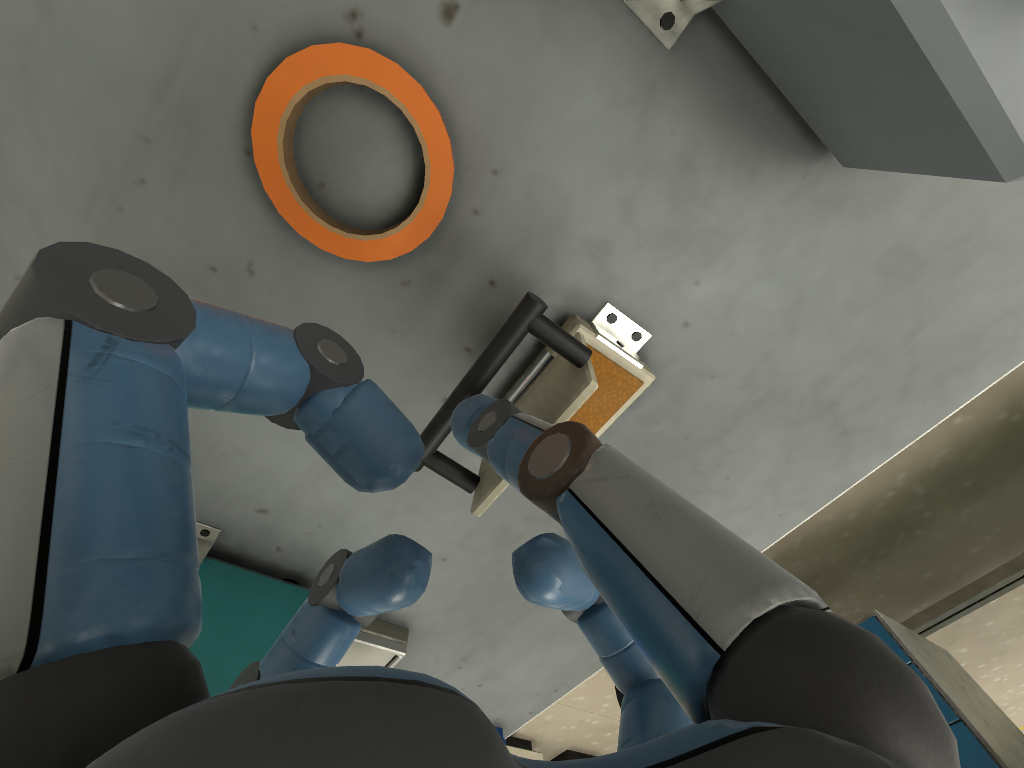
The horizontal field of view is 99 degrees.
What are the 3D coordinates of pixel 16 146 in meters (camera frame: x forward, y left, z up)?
(0.185, 0.211, 0.101)

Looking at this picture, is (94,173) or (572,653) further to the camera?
(572,653)

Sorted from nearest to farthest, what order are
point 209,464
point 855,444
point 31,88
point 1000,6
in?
point 1000,6
point 31,88
point 209,464
point 855,444

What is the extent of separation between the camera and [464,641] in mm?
397

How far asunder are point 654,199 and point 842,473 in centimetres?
26.2

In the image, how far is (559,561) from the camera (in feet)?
0.438

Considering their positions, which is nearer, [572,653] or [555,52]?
[555,52]

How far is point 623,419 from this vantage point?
11.17 inches

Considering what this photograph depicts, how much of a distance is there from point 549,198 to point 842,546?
2064 millimetres

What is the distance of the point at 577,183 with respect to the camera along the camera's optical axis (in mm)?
210

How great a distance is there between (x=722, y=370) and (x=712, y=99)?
147 millimetres

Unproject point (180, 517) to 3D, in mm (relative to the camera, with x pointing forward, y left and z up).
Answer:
(57, 43, -17)

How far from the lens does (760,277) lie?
242 mm

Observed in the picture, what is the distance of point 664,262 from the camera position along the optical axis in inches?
9.17

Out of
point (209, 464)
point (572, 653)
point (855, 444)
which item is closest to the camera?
point (209, 464)

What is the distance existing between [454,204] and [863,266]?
229mm

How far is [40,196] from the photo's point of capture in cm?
19.5

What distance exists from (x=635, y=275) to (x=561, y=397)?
0.334 feet

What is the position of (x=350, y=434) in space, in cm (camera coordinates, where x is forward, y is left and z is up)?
(10.2, 3.8, -1.2)

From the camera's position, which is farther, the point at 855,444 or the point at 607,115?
the point at 855,444

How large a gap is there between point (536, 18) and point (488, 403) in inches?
6.28

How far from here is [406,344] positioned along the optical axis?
245 mm

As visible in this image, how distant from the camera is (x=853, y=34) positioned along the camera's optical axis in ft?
0.436
